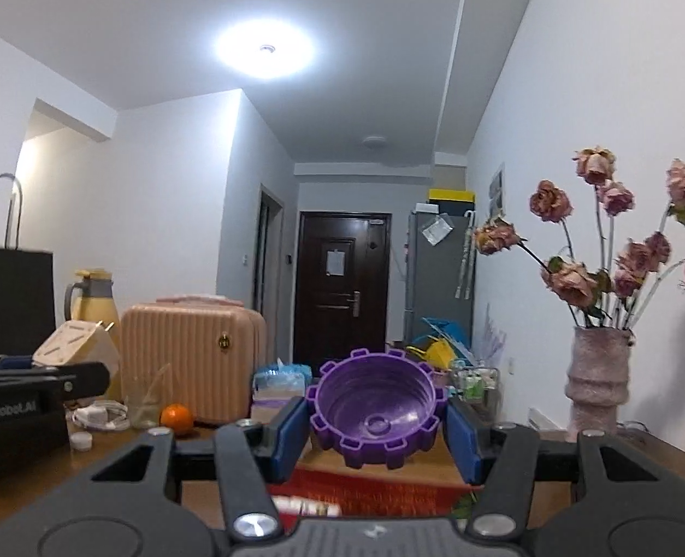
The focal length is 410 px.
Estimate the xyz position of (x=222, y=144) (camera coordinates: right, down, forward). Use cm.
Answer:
(-98.7, -109.1, 308.8)

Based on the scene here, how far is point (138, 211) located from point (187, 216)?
516 millimetres

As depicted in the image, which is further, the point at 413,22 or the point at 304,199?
the point at 304,199

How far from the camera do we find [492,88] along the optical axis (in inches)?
100.34

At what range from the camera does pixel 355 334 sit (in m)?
4.92

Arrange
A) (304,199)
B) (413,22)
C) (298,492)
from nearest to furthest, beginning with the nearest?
(298,492) → (413,22) → (304,199)

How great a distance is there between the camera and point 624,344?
61.3 cm

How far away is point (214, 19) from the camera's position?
214.7 cm

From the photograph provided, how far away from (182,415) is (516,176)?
2.00 metres

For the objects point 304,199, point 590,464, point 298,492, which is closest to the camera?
point 590,464

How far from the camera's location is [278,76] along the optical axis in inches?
114.63

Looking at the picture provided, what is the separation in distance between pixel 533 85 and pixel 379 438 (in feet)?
6.63

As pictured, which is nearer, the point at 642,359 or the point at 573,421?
the point at 573,421

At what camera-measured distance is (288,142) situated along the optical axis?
4.31 meters

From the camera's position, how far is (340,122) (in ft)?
12.32

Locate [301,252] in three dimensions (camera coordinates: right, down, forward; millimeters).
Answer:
(-511, -323, 5093)

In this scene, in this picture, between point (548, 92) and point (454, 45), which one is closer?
point (548, 92)

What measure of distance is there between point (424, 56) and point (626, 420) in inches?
100.96

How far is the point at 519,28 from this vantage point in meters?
1.80

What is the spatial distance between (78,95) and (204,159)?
4.704ft

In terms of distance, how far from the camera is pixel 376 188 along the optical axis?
16.270ft

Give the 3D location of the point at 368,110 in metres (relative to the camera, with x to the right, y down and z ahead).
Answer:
(0.213, -1.515, 3.439)

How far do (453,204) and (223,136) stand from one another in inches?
78.56
